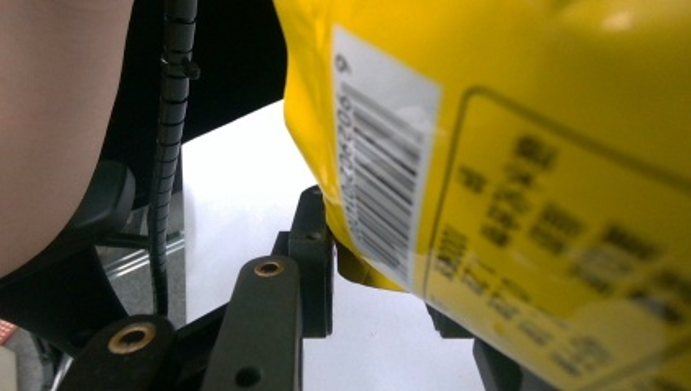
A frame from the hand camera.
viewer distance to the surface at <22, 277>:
0.243 metres
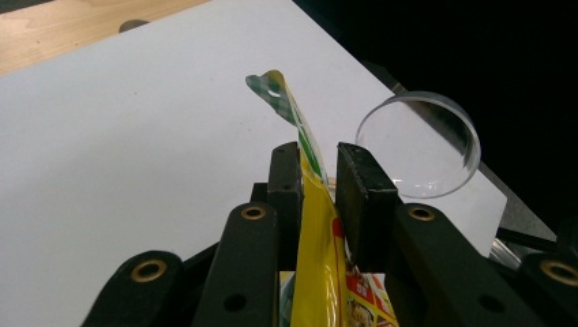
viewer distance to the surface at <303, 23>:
0.458 metres
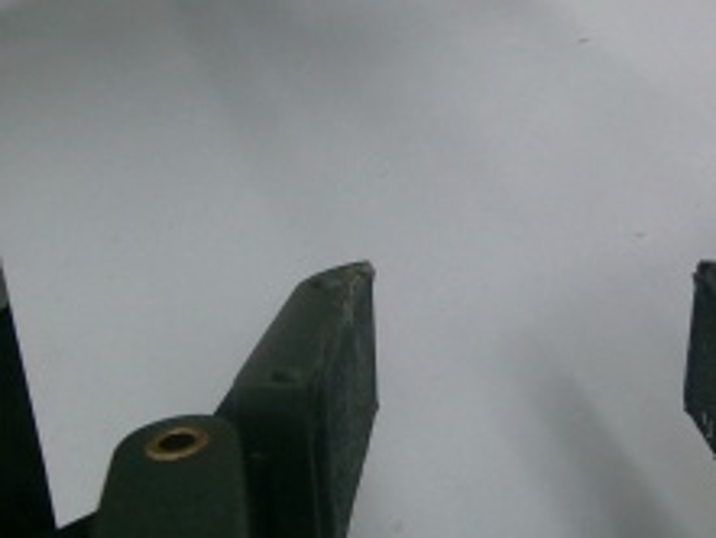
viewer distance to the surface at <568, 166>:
0.185 metres
